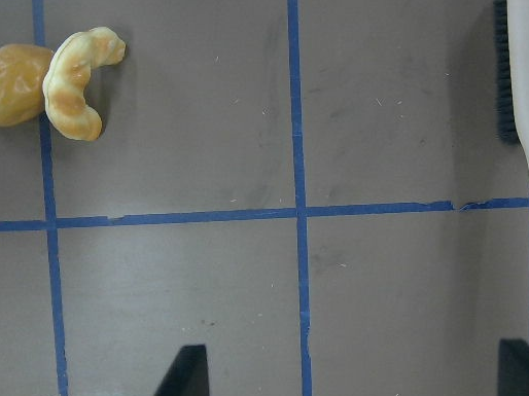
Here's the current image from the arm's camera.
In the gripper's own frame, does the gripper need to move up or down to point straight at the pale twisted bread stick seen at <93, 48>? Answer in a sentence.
In the gripper's own frame, the vertical direction toward the pale twisted bread stick seen at <93, 48> is up.
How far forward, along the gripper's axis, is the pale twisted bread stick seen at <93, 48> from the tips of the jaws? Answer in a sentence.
The forward distance from the fingertips along the gripper's pointing direction to the pale twisted bread stick seen at <93, 48> is 0.272 meters.
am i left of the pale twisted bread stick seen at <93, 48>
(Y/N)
N
